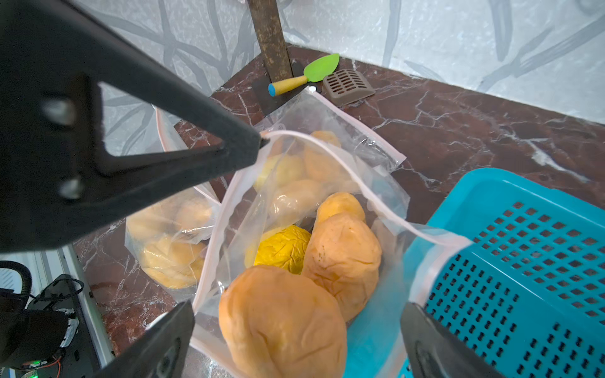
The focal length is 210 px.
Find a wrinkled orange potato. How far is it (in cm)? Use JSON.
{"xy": [280, 318], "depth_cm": 11.8}
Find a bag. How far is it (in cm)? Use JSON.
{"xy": [167, 230], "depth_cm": 25.5}
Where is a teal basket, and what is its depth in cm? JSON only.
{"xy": [517, 295], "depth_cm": 24.6}
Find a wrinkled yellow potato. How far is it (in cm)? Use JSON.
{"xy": [341, 202], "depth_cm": 22.8}
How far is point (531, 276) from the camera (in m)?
0.236
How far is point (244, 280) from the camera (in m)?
0.129
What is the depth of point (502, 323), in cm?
23.9
